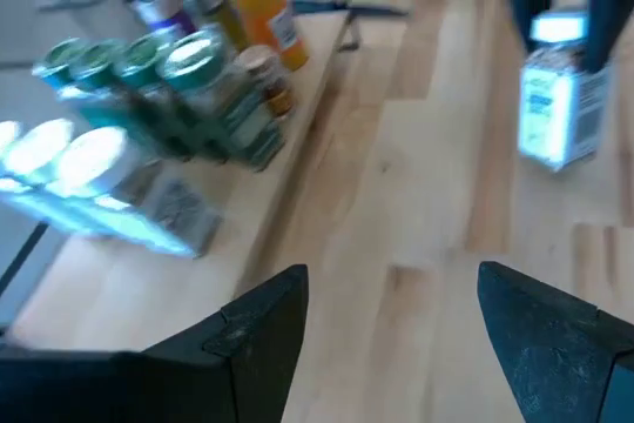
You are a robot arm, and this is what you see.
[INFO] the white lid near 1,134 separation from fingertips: 311 mm
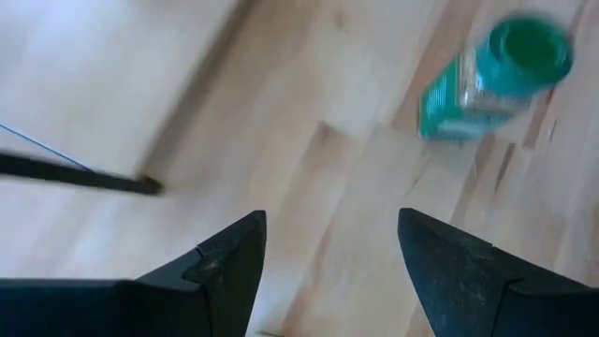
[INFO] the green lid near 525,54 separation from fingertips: 139 mm
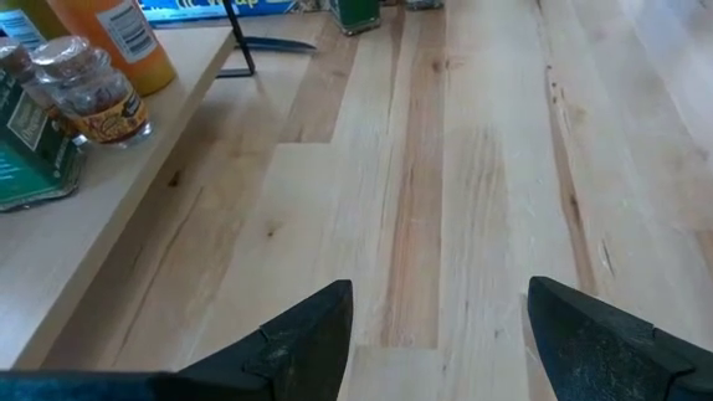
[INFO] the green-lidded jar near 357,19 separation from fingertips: 377 mm
